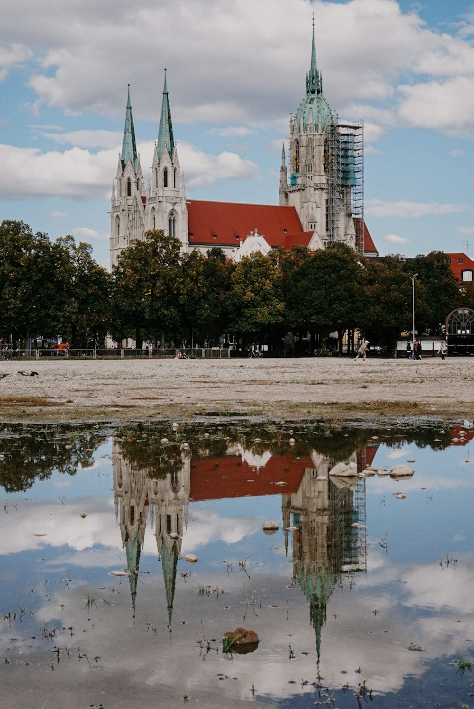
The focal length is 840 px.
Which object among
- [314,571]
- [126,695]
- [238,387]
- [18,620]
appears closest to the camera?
[126,695]

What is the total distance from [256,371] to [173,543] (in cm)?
3838

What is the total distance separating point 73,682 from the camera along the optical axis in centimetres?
454

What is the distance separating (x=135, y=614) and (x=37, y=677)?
983 millimetres

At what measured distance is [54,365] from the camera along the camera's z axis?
2245 inches

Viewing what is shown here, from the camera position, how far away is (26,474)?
11.1m

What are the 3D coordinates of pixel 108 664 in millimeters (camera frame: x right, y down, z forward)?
(-729, 1754, 4758)

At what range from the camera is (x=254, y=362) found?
218 feet

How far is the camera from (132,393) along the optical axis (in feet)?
89.2

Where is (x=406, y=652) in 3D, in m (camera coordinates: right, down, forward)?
(0.99, 1.73, 4.89)

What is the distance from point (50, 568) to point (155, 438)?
8042mm

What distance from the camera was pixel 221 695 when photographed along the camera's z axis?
4.42 metres

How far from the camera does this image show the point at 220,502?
9172 mm

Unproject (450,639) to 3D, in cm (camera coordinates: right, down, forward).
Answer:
(128, 172, 506)

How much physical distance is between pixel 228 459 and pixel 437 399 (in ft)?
41.7

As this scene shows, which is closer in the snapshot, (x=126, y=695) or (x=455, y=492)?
(x=126, y=695)

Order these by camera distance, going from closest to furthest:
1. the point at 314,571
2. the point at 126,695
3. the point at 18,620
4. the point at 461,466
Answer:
the point at 126,695 → the point at 18,620 → the point at 314,571 → the point at 461,466

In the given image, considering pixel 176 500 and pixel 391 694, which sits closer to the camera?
pixel 391 694

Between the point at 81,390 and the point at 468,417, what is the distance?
14.6 metres

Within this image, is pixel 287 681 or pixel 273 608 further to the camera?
pixel 273 608

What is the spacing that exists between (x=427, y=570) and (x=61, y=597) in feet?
9.01

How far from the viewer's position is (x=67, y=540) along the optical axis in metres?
7.52

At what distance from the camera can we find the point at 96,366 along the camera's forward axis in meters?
55.6
